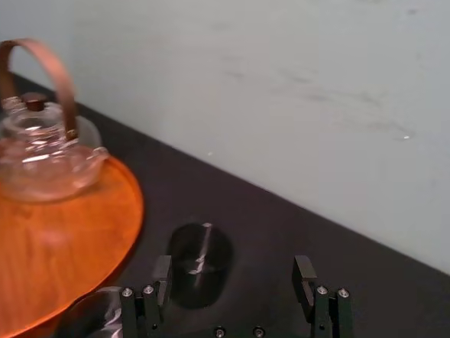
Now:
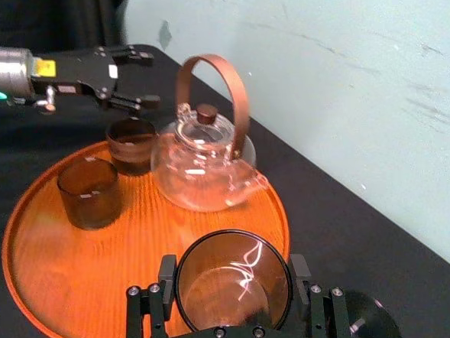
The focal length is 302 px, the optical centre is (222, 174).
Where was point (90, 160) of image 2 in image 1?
out of view
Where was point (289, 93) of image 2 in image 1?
[131, 84]
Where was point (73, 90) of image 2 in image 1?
out of view
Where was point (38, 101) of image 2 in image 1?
out of view
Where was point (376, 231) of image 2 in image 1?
[223, 185]
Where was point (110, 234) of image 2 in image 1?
out of view
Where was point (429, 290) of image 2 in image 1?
[266, 218]
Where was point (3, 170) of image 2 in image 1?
out of view
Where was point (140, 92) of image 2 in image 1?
out of view
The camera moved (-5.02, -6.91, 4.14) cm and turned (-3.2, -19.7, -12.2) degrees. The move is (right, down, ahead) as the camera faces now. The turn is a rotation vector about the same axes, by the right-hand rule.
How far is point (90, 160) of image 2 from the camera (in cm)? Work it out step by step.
Match in image 1: out of view, so can't triangulate
Estimated depth ≈ 37.0 cm
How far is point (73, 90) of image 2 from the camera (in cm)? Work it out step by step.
Match in image 1: out of view, so can't triangulate
Estimated depth ≈ 37.4 cm
